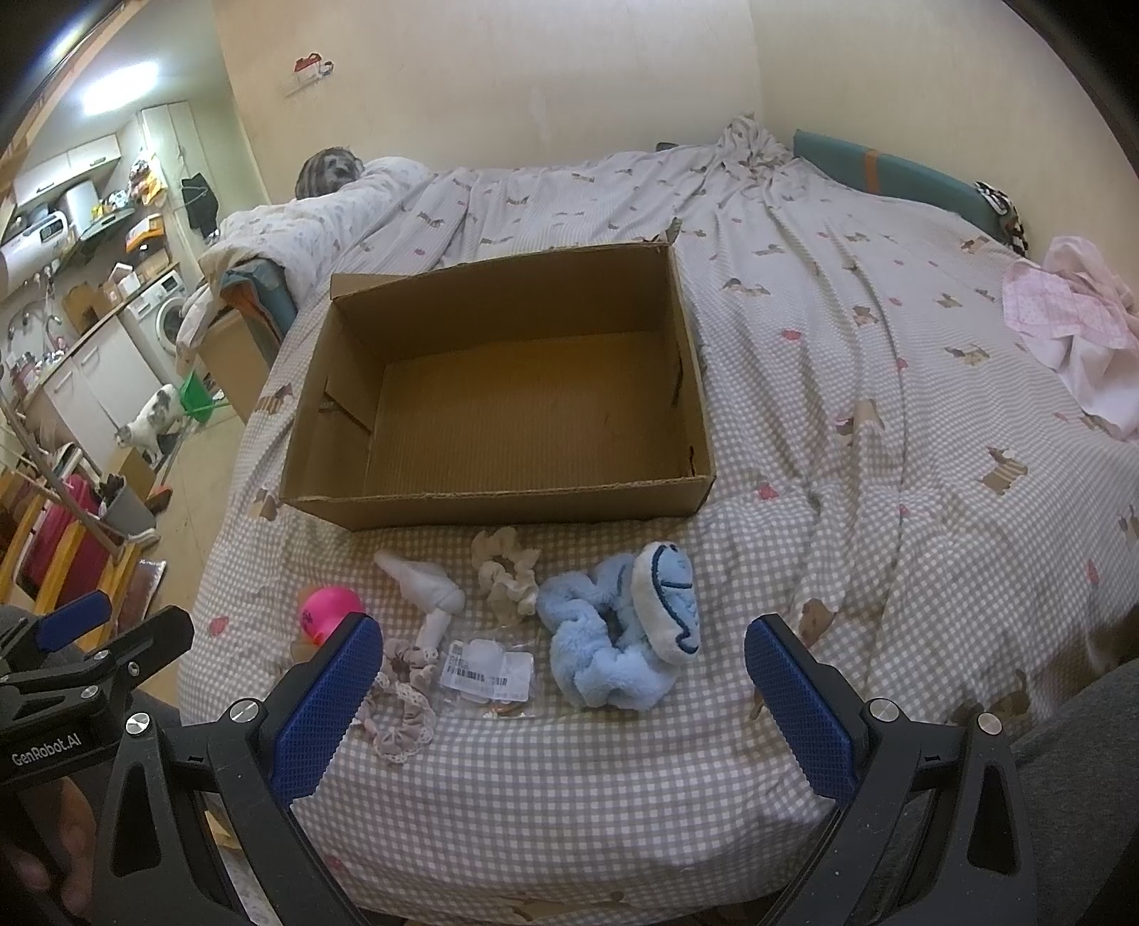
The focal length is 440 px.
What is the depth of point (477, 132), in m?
1.257
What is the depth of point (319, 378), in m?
0.305
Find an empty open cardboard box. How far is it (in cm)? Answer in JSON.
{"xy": [499, 428], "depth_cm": 36.6}
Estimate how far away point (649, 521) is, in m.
0.290
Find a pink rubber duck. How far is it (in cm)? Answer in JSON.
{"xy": [324, 613], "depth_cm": 25.1}
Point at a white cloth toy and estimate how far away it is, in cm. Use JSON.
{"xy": [428, 588], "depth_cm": 26.1}
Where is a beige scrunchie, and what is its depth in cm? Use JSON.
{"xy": [507, 579], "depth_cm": 26.2}
